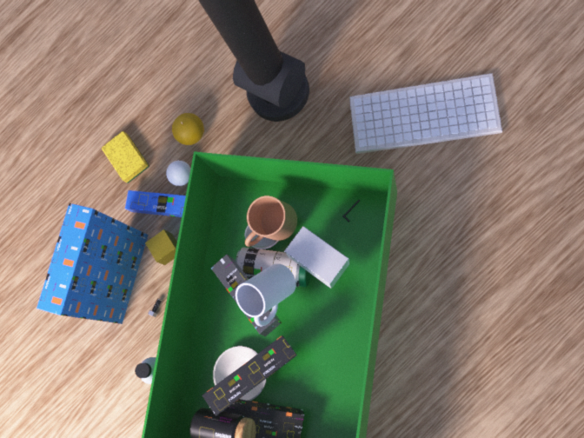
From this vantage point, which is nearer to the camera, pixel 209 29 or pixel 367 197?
pixel 367 197

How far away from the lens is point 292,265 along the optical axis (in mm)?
1380

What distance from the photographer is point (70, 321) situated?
1.524m

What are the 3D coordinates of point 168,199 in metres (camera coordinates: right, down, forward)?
(-0.275, -0.044, 1.498)

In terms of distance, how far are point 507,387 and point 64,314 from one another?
2.804ft

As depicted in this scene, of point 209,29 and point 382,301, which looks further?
point 209,29

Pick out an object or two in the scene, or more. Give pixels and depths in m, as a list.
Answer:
- box (249,375): 1.282 m
- ball (178,173): 1.489 m
- mug (270,290): 1.228 m

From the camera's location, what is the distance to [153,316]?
1.473 meters

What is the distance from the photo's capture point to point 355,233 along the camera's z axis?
143.9cm

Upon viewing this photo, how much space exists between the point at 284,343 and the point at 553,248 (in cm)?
56.1

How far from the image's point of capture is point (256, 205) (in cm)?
140.0

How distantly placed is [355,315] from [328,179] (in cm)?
28.5

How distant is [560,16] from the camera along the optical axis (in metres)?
1.455

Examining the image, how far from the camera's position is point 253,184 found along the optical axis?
59.24 inches

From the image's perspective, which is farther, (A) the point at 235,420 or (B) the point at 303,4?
(B) the point at 303,4

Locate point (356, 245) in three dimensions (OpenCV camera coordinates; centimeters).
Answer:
(13.6, 5.6, 143.2)

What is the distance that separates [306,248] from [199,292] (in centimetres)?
30.2

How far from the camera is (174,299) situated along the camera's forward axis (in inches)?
52.64
